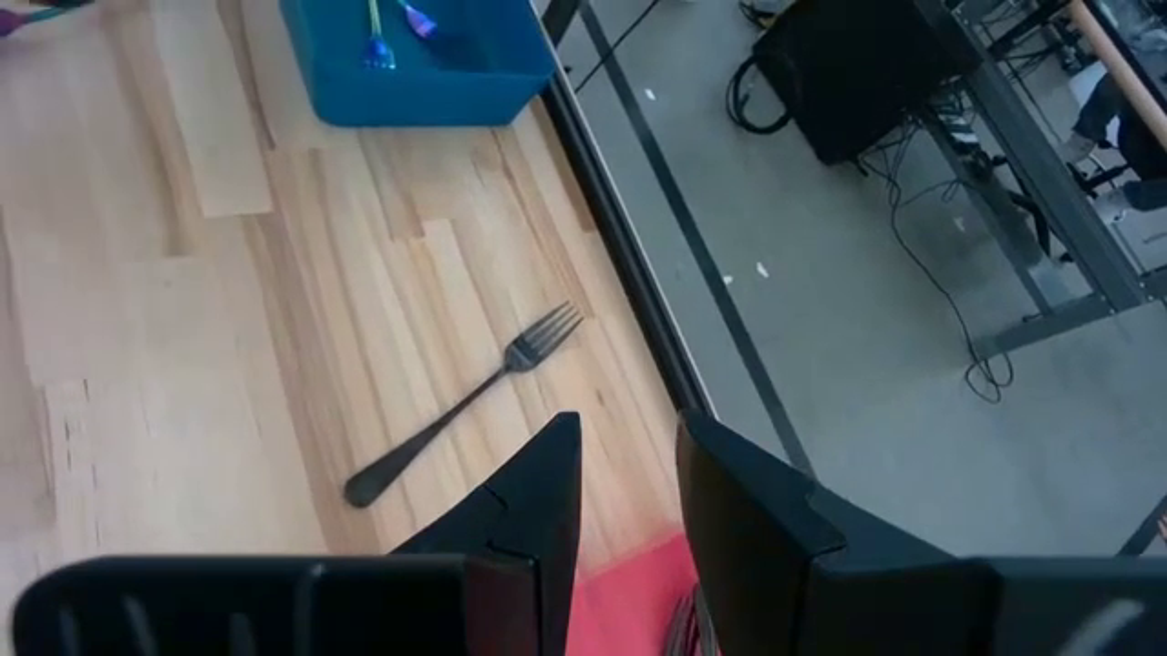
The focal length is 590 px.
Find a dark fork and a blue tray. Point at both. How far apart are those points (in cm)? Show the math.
Dark fork: pixel (549, 330), depth ~ 45.7 cm
Blue tray: pixel (467, 75), depth ~ 43.3 cm
Gap in the image plane ~ 19.6 cm
Depth gap = 45.7 - 43.3 = 2.4 cm
Total distance = sqrt(gap in the image plane**2 + depth gap**2) = sqrt(19.6**2 + 2.4**2) = 19.7 cm
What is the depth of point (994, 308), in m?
2.536
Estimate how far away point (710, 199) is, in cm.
194.4
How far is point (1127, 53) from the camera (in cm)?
189.7
